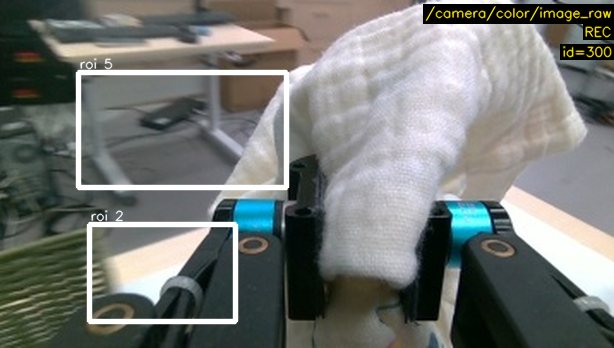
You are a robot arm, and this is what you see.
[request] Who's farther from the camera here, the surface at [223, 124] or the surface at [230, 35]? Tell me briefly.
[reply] Probably the surface at [223, 124].
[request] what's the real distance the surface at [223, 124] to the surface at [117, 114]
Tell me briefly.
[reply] They're about 0.68 meters apart.
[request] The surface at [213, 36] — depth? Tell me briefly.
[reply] 1.58 meters from the camera.
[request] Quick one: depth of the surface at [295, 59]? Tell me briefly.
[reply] The depth is 2.59 meters.
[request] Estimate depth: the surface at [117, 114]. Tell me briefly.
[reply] That's 2.38 meters.
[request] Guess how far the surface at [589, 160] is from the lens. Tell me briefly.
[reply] It's roughly 2.40 meters from the lens.
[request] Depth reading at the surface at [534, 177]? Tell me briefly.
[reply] 2.15 meters or so.
